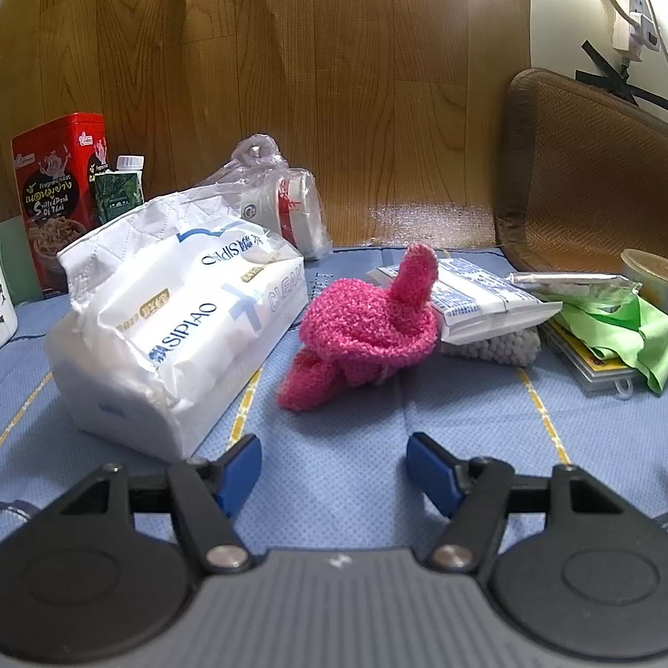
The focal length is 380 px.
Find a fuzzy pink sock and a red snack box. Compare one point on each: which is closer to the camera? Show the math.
Fuzzy pink sock: pixel (367, 329), depth: about 16.5 cm
Red snack box: pixel (58, 196), depth: about 27.3 cm
Comparison: 16.5 < 27.3
Closer to the camera: fuzzy pink sock
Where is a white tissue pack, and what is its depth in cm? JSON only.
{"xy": [177, 329], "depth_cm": 15.6}
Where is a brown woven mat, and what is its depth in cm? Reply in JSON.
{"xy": [598, 175], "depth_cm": 36.2}
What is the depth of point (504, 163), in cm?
38.8
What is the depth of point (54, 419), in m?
0.171
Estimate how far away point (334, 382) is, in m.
0.179
